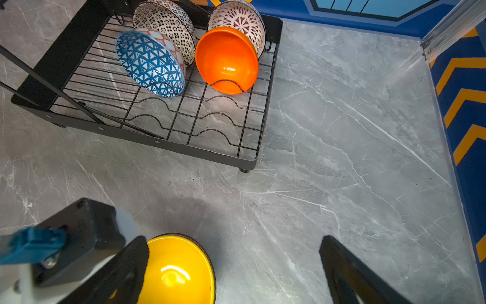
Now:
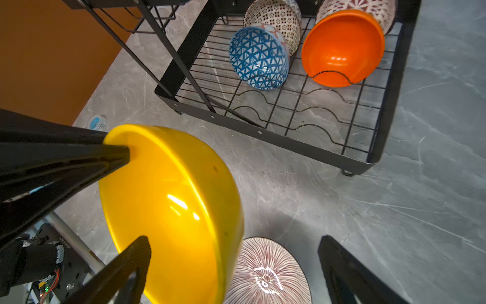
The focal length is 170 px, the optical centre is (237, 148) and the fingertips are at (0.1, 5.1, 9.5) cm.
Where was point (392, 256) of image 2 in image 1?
[280, 233]
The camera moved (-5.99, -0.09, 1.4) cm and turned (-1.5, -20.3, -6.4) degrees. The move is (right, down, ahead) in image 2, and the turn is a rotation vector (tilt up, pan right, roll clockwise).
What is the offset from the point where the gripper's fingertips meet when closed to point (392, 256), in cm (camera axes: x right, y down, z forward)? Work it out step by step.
In image 1: (280, 233)
Lens distortion: small
Corrected for the turn = (280, 233) rotated by (1.5, 20.3, 6.4) degrees = (340, 249)
Parallax in x = 340 - 392 = -52 px
Pixels from centre = 340 - 237 = 103 px
Depth = (focal length × move right - pixels from centre × move ahead) / parallax = (170 × (-5.99) - 103 × 1.4) / (-52) = (-1018.3 - 144.2) / (-52) = -1162.5 / (-52) = 22.4 cm
Right of the camera ≈ 20.4 cm
Down from the camera ≈ 13.3 cm
From the fingertips = (right, down, depth) - fingertips = (20.4, 13.3, 22.4) - (0.1, 5.1, 9.5) = (20.3, 8.2, 12.9) cm
If I closed now, would that point be between the fingertips? no
